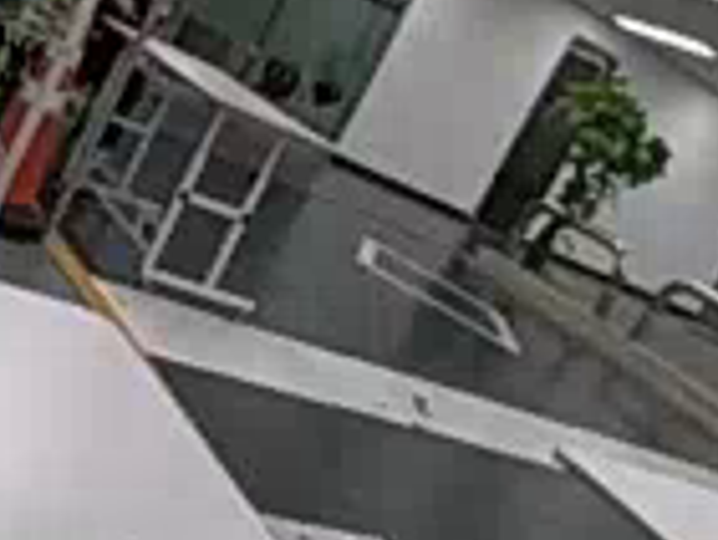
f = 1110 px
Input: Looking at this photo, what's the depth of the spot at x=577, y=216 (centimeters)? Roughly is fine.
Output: 656
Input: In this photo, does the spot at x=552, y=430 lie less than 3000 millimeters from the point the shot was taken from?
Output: No
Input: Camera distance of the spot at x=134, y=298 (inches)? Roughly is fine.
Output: 145
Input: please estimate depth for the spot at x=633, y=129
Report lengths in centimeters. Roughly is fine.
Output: 659
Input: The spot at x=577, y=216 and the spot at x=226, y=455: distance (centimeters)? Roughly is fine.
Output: 411
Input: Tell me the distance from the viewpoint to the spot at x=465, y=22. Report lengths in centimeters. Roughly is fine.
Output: 636
